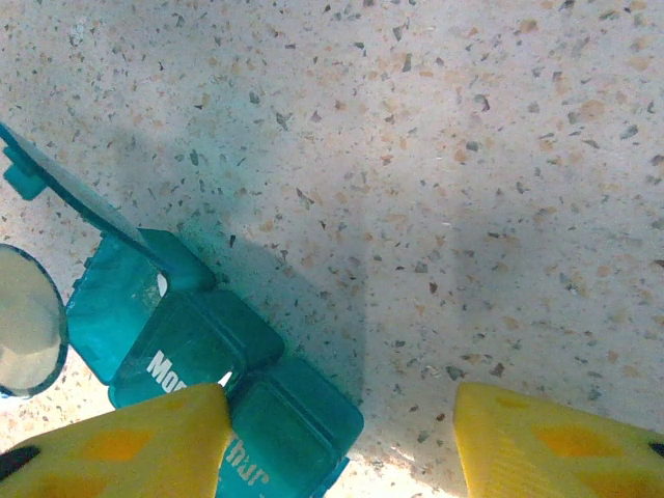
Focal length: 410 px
estimated depth of point (528, 168) - 93 millimeters
lens-to-point (399, 143) distance - 104 millimeters
straight-line distance point (255, 108) to point (528, 168) - 76 millimeters
nearer the camera, point (519, 384) or point (276, 230) - Point (519, 384)
point (534, 307) depth (from camera) - 92 millimeters
point (524, 329) observed depth - 93 millimeters
Euclidean point (534, 307)–point (524, 329) - 6 millimeters
